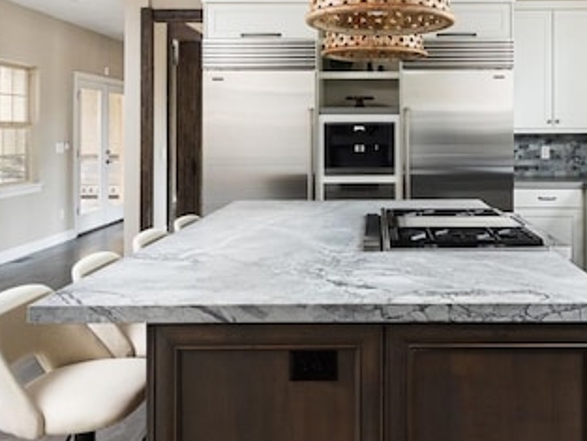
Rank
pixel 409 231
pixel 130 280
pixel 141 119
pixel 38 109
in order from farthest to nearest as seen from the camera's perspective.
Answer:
pixel 38 109
pixel 141 119
pixel 409 231
pixel 130 280

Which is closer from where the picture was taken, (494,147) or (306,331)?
(306,331)

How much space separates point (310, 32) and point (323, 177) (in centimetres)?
110

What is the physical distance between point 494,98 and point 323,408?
351 cm

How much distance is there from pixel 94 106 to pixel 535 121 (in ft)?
19.7

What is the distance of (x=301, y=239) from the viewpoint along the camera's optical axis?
7.38 feet

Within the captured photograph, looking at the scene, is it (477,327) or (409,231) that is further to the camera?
(409,231)

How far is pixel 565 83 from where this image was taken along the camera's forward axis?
15.1ft

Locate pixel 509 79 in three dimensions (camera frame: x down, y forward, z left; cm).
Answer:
(-107, 440, -164)

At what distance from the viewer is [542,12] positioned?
4531mm

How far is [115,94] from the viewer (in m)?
9.00

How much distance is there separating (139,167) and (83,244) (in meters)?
2.51

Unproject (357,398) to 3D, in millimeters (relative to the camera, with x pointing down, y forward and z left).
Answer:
(413, 1493, -158)

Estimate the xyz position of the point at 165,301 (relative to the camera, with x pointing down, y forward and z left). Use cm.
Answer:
(17, 148, 28)

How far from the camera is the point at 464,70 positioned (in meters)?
4.45

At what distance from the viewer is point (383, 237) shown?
2128 mm

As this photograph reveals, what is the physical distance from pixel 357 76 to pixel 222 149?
1.18 m

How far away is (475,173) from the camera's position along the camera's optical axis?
176 inches

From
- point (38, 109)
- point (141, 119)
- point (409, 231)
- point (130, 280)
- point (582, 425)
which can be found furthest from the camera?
point (38, 109)

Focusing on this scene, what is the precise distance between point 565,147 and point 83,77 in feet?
19.0

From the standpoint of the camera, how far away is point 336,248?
2.03m

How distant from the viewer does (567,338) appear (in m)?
1.39

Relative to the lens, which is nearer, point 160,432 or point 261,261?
point 160,432
